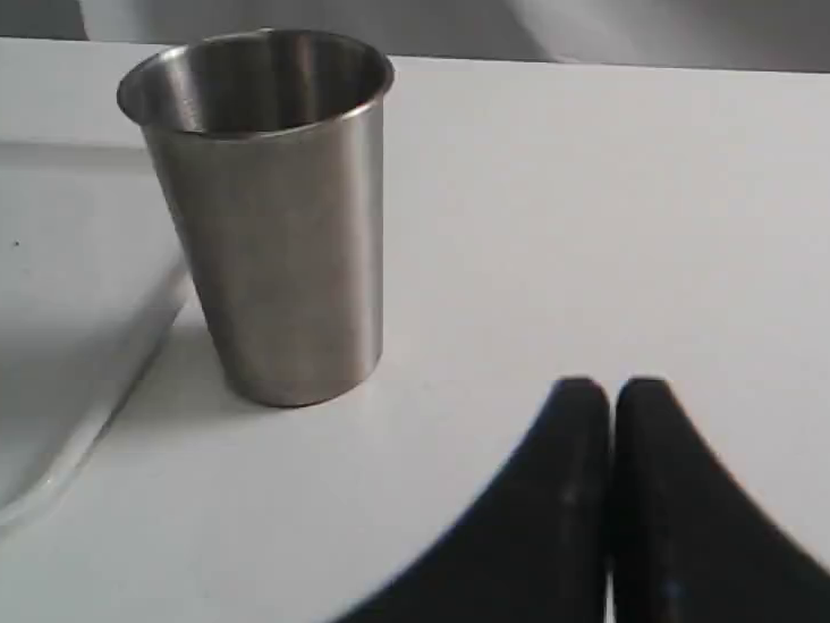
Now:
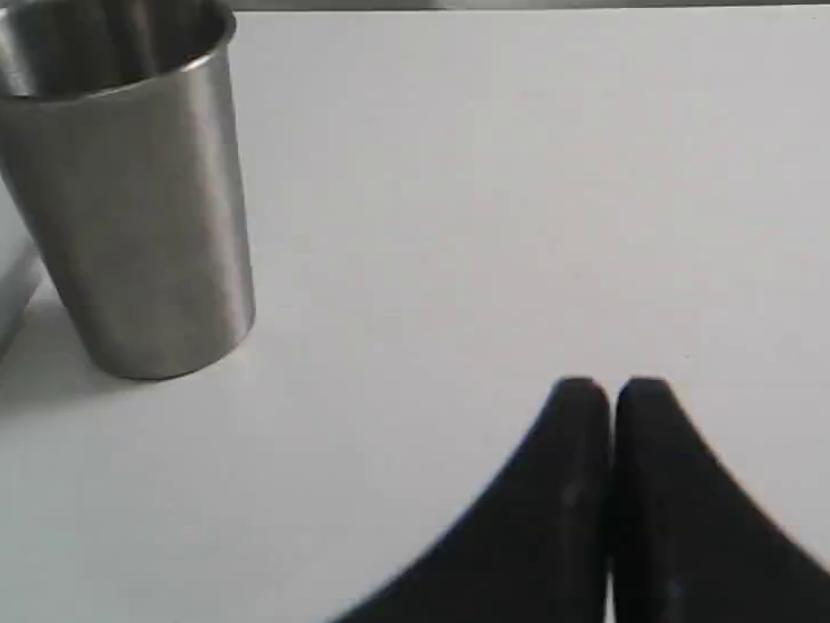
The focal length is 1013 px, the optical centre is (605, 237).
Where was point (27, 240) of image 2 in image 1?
[179, 263]
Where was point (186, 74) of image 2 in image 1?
[347, 121]
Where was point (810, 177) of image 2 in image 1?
out of view
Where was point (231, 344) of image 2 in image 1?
[359, 377]
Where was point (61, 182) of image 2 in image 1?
[224, 215]
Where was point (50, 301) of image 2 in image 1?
[194, 324]
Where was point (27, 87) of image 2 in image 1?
[196, 123]
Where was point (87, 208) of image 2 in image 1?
[245, 241]
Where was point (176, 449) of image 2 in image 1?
[303, 478]
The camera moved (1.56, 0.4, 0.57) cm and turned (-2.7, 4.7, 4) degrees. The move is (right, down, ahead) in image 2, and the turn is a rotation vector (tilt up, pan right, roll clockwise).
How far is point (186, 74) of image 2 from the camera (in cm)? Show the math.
Match in image 1: (347, 121)
Lens distortion: small
Without the rotation = (347, 121) rotated by (2.7, -4.7, -4) degrees = (245, 91)
Shift in x = 245 - 186 = 59 px
Pixels from centre = 245 - 605 = -360 px
Depth = (focal length * move right - pixels from centre * move ahead) / shift = (1013 * 1.56 - (-360) * 0.57) / 59 = (1580.28 - (-205.2)) / 59 = 1785.48 / 59 = 30.3 cm
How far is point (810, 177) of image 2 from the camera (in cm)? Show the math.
Match in image 1: out of view, so can't triangulate
Depth ~ 49.7 cm
